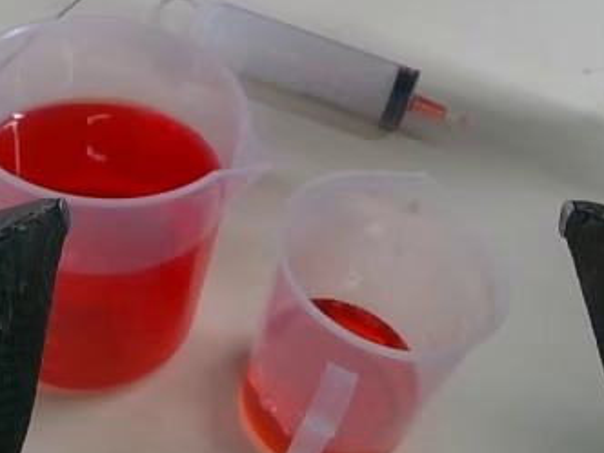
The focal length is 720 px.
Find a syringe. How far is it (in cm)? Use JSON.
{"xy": [306, 66], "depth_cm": 40.5}
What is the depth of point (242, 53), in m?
0.419
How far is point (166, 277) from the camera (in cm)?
23.1
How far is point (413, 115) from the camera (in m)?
0.409
